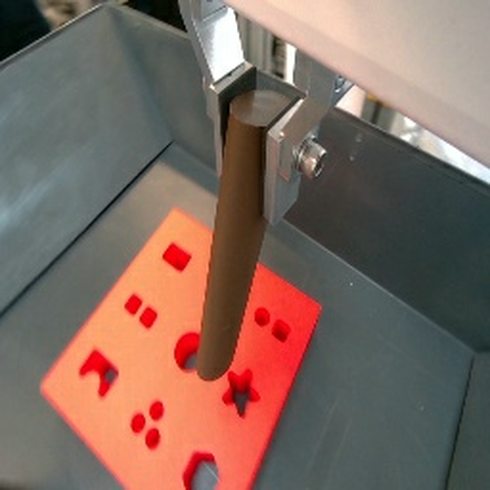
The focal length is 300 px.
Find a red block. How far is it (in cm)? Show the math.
Position in the image: (129, 385)
Endpoints: (95, 310), (273, 429)
Size in pixels = sqrt((273 - 95)**2 + (429 - 310)**2) = 214 px
True size ~ 23.1 cm
Distance from the camera = focal length * true size / size in pixels = 300 * 23.1 / 214 = 32.4 cm
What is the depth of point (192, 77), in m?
0.477
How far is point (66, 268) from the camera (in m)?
0.447
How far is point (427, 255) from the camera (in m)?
0.368
